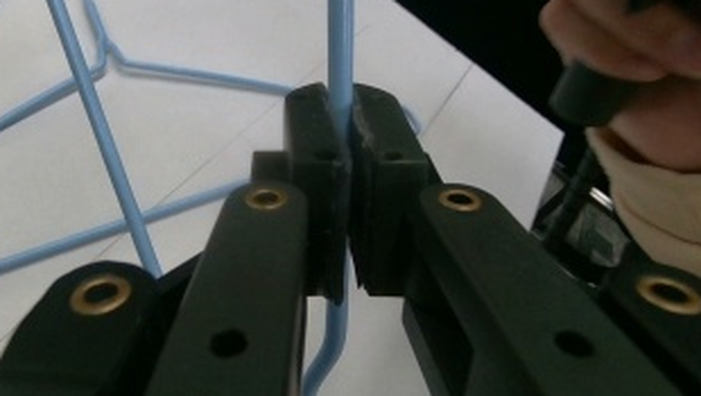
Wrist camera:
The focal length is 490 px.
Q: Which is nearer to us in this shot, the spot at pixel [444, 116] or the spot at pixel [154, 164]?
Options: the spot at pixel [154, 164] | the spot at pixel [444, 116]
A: the spot at pixel [154, 164]
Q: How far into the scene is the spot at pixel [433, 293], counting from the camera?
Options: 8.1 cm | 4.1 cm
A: 8.1 cm
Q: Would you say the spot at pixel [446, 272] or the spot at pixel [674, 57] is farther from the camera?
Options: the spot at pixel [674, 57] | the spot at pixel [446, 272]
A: the spot at pixel [674, 57]
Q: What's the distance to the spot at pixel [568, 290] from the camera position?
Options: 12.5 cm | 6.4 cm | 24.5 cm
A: 6.4 cm
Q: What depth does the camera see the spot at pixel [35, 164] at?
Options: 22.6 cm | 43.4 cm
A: 22.6 cm
